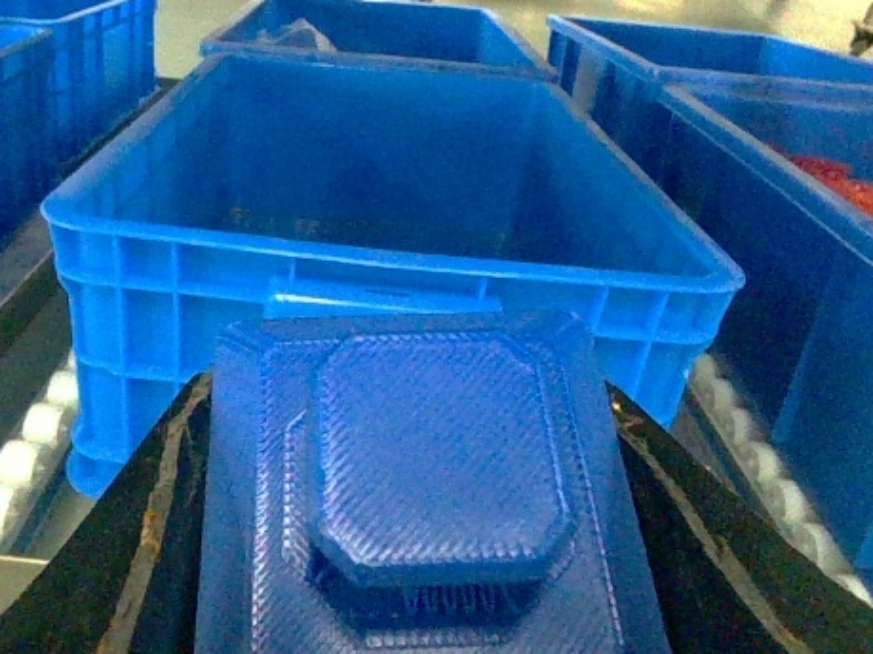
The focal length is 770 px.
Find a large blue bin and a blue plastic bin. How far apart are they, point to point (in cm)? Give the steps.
Large blue bin: at (339, 18), depth ≈ 113.0 cm
Blue plastic bin: at (419, 502), depth ≈ 6.7 cm
Gap across the image ≈ 34.5 cm
Depth gap = 113.0 − 6.7 = 106.3 cm
Total distance = √(gap across the image² + depth gap²) = √(34.5² + 106.3²) = 111.8 cm
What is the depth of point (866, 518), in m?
0.409
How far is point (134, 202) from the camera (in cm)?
45.9
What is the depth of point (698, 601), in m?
0.067
